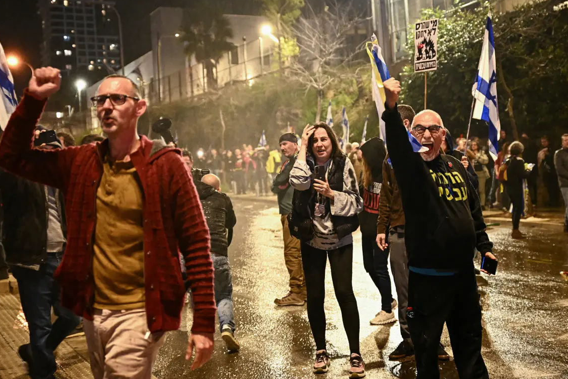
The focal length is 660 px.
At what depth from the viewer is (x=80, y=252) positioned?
10.0ft

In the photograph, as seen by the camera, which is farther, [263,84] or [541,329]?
[263,84]

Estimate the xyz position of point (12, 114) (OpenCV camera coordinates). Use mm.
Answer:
(-1285, -355, 3112)

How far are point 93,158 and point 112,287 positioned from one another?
64 centimetres

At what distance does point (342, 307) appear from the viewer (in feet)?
18.5

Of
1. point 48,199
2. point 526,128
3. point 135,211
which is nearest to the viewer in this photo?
point 135,211

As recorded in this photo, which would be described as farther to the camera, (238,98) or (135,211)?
(238,98)

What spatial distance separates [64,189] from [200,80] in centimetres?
4950

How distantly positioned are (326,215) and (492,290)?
4.04 metres

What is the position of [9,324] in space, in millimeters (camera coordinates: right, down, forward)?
(-3147, 1545, 7517)

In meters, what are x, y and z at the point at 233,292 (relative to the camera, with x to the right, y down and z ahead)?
(-0.71, 1.46, 9.35)

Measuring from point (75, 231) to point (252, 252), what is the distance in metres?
10.1

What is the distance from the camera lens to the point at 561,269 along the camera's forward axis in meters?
10.1

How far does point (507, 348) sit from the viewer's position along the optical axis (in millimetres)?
6105

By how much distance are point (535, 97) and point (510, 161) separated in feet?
23.6

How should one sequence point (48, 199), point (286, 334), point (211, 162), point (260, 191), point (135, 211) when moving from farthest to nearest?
point (211, 162)
point (260, 191)
point (286, 334)
point (48, 199)
point (135, 211)

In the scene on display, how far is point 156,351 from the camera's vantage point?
10.4ft

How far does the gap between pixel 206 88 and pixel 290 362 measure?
150 feet

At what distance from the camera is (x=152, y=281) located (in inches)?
118

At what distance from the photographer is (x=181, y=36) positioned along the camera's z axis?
50.7 m

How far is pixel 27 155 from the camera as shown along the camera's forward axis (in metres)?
3.19

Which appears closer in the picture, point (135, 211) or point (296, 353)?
point (135, 211)

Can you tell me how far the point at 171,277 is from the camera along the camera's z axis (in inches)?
119
